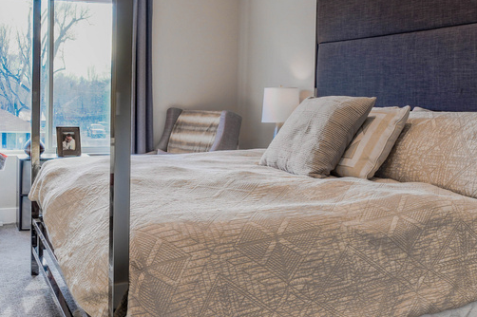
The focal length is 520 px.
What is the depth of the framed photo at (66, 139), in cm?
360.2
